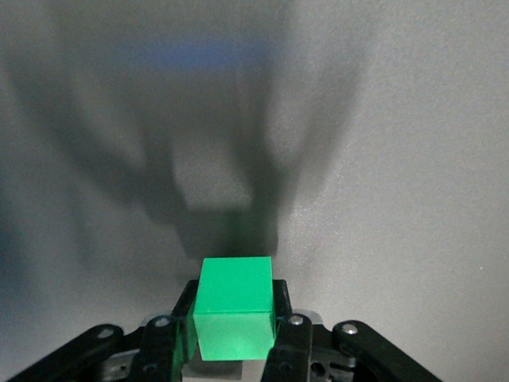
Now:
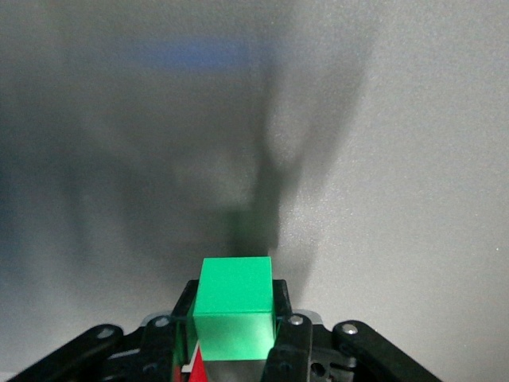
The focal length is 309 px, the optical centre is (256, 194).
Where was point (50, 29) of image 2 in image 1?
[54, 78]
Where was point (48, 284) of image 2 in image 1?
[53, 304]
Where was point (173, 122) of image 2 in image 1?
[169, 158]
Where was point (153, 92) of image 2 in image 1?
[150, 131]
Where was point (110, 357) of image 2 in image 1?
on the gripper
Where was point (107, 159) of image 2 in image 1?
[107, 191]
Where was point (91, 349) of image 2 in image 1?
on the gripper
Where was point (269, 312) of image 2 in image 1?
moved
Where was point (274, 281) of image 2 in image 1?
on the gripper
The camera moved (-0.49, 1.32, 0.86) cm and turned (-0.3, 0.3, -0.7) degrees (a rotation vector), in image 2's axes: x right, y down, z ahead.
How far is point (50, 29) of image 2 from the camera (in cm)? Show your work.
In image 1: (54, 78)
Lens distortion: small
With the camera's turn undone = (54, 78) rotated by (0.3, -0.3, 0.7) degrees = (53, 73)
Shift in y = 73 - 29 = 44 px
Pixels from centre = 73 - 194 = -121 px
Depth = (focal length · move down - pixels from centre · move ahead) / shift = (309 · 1.32 - (-121) · 0.86) / 44 = (407.88 - (-104.06)) / 44 = 511.94 / 44 = 11.6 cm
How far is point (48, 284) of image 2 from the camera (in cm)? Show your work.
In image 1: (53, 304)
Lens distortion: small
With the camera's turn undone = (53, 304) rotated by (0.3, -0.3, 0.7) degrees = (50, 300)
Shift in y = 300 - 284 = 16 px
Pixels from centre = 300 - 194 = 106 px
Depth = (focal length · move down - pixels from centre · move ahead) / shift = (309 · 1.32 - 106 · 0.86) / 16 = (407.88 - 91.16) / 16 = 316.72 / 16 = 19.8 cm
